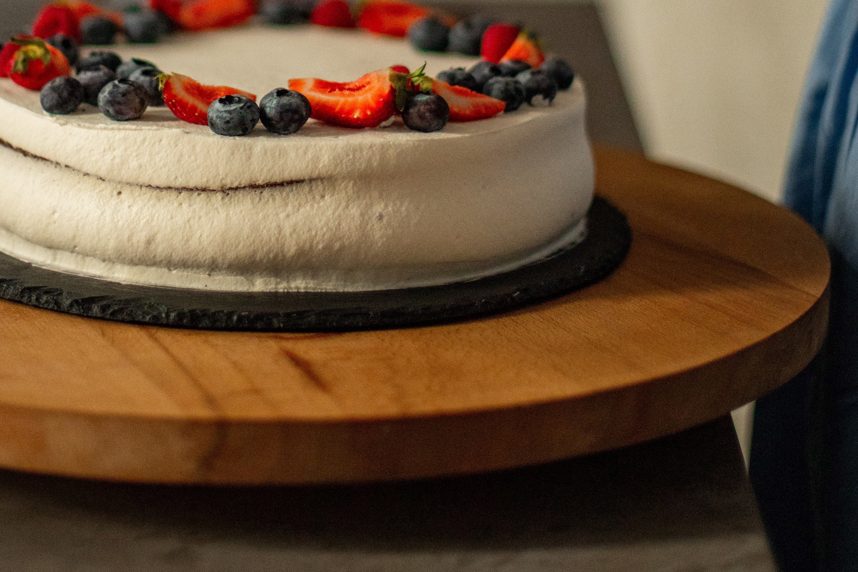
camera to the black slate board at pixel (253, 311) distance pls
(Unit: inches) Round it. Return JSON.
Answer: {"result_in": 27}
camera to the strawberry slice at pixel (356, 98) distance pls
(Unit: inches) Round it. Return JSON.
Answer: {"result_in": 29}
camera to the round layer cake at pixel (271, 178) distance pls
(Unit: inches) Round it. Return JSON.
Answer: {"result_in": 28}
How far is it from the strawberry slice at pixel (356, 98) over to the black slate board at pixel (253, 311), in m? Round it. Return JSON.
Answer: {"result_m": 0.09}
